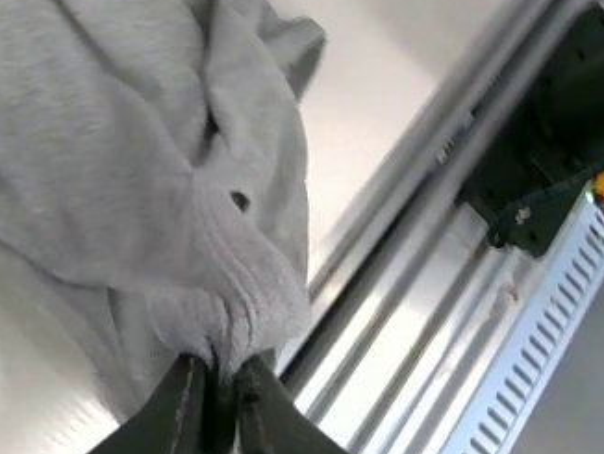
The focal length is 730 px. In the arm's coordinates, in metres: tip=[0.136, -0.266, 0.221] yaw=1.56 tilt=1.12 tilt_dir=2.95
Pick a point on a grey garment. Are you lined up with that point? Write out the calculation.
Grey garment: at (78, 78)
Where the gripper would land if lowered straight down: (227, 369)
Gap right in the picture: about -0.009 m
Gap up in the picture: about 0.160 m
Picture right, in the arm's axes = (cos(yaw), sin(yaw)) = (cos(1.56), sin(1.56)) = (0.011, 1.000)
Picture up, in the arm's axes = (-sin(yaw), cos(yaw)) = (-1.000, 0.011)
Move = gap right * picture right + gap up * picture up = -0.009 * (0.011, 1.000) + 0.160 * (-1.000, 0.011) = (-0.160, -0.007) m
Target = tip + move = (0.136, -0.266) + (-0.160, -0.007) = (-0.024, -0.273) m
Distance to move = sqrt((-0.160)^2 + (-0.007)^2) = 0.160 m
Lined up (within 0.02 m)? 0.160 >= 0.02, so no
